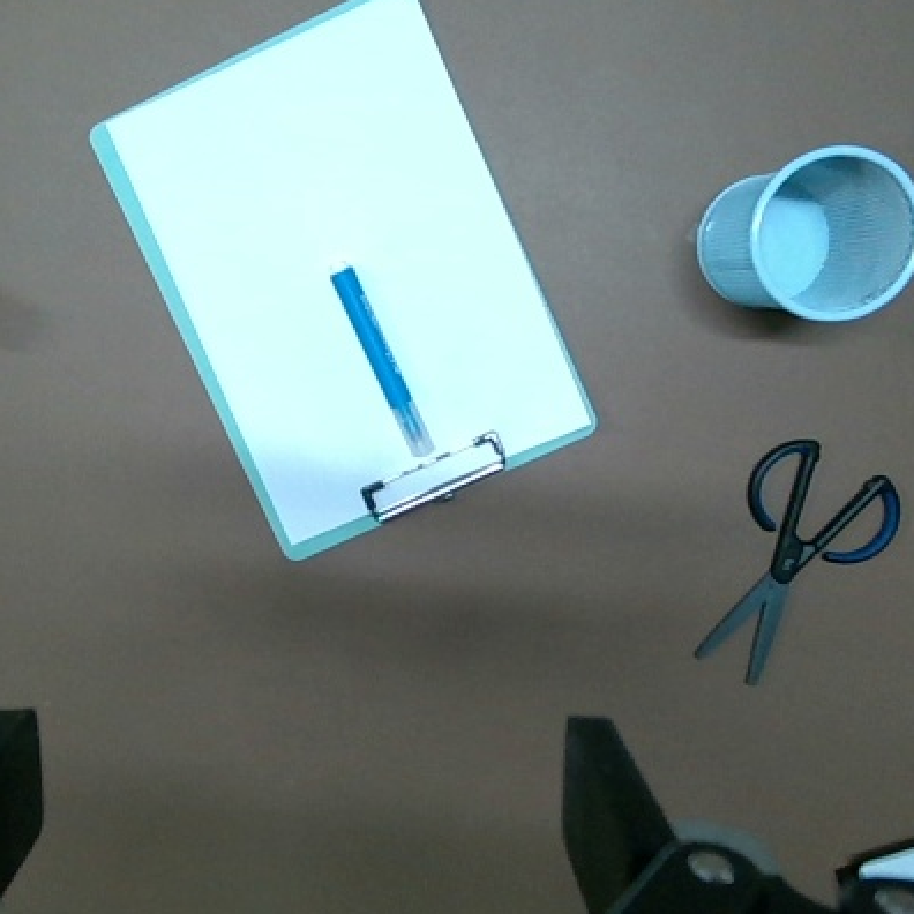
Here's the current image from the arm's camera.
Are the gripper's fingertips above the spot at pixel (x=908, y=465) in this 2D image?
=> no
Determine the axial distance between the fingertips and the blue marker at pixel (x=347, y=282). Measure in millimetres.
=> 411 millimetres
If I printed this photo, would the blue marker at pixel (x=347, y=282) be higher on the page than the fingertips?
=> yes
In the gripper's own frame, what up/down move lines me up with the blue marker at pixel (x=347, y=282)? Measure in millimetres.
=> up 96 millimetres
